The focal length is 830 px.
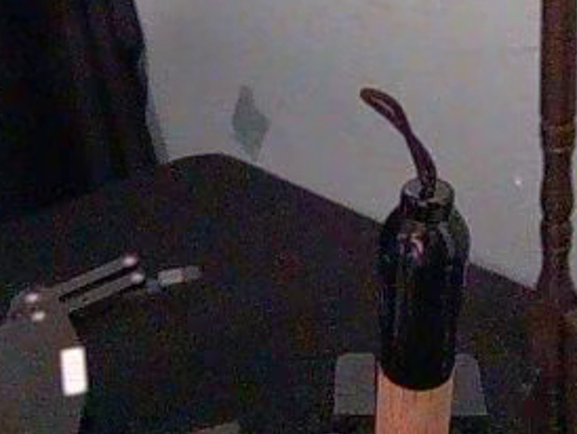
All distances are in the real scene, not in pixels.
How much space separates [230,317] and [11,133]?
1.405ft

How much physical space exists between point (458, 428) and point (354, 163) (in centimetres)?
51.1

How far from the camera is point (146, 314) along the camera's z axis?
2.013 ft

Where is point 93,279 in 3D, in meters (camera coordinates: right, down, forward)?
(-0.080, 0.025, 0.360)

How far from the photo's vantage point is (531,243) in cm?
54.1

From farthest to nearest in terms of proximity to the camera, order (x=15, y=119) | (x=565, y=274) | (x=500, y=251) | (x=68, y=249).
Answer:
(x=15, y=119), (x=68, y=249), (x=500, y=251), (x=565, y=274)

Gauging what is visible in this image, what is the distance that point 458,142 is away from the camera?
1.851 feet

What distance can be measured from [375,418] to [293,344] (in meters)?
0.378

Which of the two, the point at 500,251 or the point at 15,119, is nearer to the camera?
the point at 500,251

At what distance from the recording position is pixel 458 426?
17.3 centimetres

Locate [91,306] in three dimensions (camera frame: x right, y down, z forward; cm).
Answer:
(-8.0, 3.6, 35.6)

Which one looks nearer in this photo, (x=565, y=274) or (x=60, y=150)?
(x=565, y=274)

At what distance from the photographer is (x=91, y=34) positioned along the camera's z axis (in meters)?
0.882

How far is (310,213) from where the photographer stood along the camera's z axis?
703 mm

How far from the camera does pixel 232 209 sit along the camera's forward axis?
73.7 cm

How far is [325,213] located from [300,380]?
20.9 centimetres

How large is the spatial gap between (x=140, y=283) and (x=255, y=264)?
28.6 cm

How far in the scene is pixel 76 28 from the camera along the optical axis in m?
0.870

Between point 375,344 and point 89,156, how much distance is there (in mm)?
499

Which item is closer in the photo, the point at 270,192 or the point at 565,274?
the point at 565,274

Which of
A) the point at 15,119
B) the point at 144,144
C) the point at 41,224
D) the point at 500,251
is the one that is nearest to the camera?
the point at 500,251

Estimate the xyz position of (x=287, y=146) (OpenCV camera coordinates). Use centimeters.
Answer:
(0.0, -6.4, 75.1)

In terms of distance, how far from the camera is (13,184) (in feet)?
3.005
